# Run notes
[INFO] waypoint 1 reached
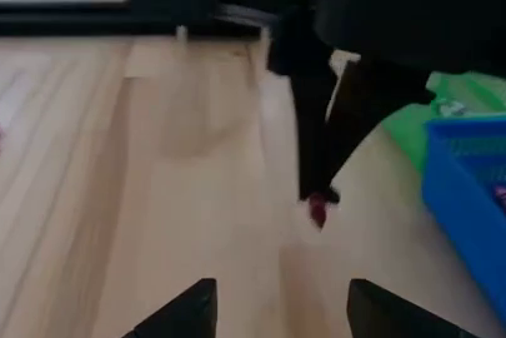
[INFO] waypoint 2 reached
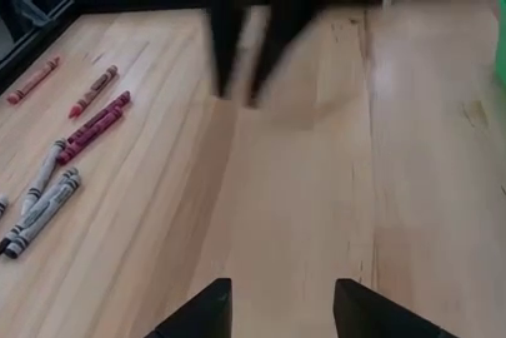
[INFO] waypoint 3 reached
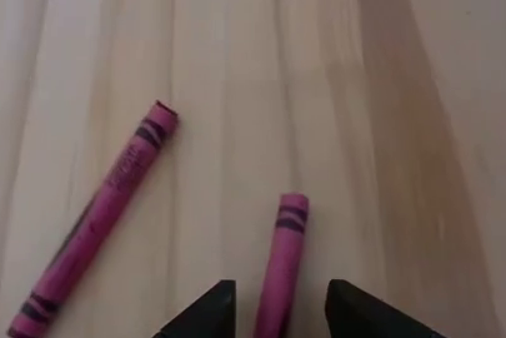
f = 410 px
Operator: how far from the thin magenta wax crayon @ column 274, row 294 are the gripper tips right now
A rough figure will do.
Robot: 0.01 metres
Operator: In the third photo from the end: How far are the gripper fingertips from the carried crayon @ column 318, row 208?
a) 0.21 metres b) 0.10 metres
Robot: b
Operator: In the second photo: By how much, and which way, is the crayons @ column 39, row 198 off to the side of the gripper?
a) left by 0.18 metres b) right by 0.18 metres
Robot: a
